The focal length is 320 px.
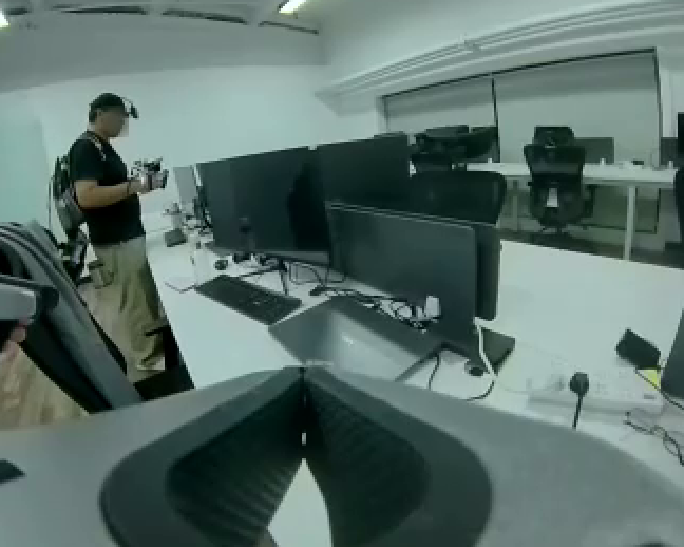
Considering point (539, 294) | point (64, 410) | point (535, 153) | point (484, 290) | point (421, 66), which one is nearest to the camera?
point (484, 290)

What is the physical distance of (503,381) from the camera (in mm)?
609

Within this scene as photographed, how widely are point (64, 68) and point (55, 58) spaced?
0.623 feet

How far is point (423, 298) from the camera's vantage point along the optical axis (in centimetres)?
86.4

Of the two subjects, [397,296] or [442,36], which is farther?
[442,36]

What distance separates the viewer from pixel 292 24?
421.0 cm

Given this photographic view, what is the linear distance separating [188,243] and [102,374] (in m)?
1.230

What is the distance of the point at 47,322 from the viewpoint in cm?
61.9

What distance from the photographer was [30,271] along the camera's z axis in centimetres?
57.6

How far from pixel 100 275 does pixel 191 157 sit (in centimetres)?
194.4

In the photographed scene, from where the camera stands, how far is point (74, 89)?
261.7 cm

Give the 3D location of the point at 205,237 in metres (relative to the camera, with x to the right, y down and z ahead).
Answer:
(-0.863, -0.212, 1.898)

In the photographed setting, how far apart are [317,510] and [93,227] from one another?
73.85 inches

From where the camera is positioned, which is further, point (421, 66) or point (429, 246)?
point (421, 66)

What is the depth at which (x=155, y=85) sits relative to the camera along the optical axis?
322.0cm

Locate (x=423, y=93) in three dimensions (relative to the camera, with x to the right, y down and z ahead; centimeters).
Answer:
(121.8, -249.5, 403.8)

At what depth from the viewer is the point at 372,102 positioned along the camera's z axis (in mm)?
4558

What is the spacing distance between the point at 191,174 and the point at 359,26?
3537 mm

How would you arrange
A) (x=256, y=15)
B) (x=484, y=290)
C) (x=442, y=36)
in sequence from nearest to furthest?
1. (x=484, y=290)
2. (x=442, y=36)
3. (x=256, y=15)

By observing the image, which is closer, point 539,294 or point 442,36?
point 539,294

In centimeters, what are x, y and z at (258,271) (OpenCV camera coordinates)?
(-33.5, -0.4, 126.4)

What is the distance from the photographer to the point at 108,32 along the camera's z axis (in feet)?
8.764

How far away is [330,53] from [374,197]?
4.751 metres
